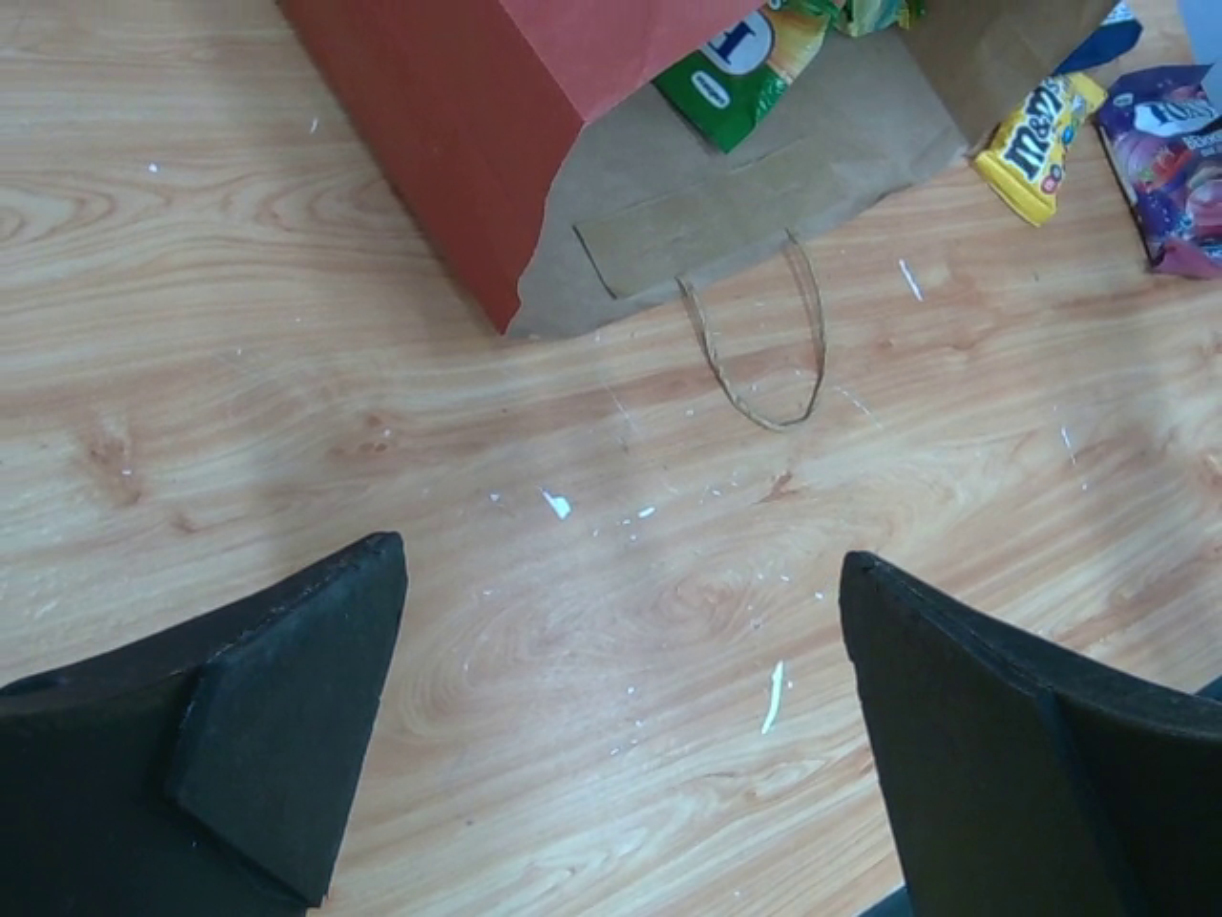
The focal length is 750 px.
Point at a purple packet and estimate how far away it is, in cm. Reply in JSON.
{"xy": [1159, 125], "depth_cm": 51.4}
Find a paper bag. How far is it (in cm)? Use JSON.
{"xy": [510, 115], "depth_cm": 20.1}
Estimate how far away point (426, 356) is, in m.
0.316
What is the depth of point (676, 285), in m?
0.367
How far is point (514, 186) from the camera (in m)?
0.217
